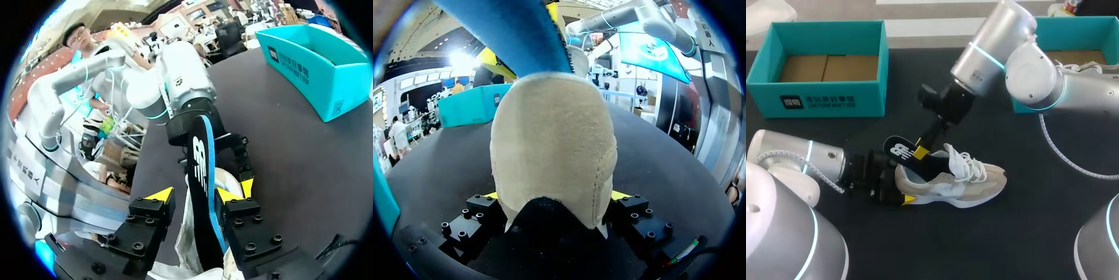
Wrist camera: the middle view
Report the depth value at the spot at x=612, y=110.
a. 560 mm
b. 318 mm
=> a
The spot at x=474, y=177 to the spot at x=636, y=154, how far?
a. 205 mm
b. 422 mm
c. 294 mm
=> c
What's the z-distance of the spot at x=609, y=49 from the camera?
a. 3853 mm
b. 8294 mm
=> a
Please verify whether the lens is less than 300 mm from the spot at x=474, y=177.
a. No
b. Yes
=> b
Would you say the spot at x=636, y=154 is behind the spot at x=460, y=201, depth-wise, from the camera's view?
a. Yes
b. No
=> a
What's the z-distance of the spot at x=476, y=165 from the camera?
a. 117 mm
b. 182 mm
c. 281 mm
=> b
